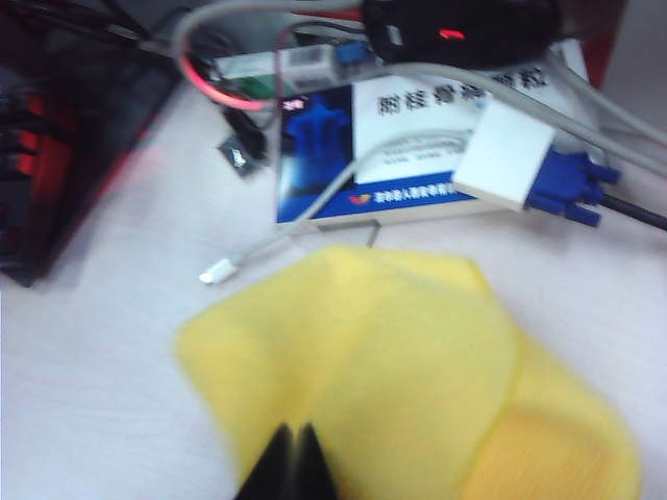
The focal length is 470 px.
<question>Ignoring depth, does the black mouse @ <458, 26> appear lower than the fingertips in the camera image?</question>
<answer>no</answer>
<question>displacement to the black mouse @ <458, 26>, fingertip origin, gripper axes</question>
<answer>right: 7.1 centimeters, up: 4.8 centimeters, forward: 23.3 centimeters</answer>
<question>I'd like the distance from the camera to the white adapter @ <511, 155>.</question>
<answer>~25.6 centimeters</answer>
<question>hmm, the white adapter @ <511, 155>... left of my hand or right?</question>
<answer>right</answer>
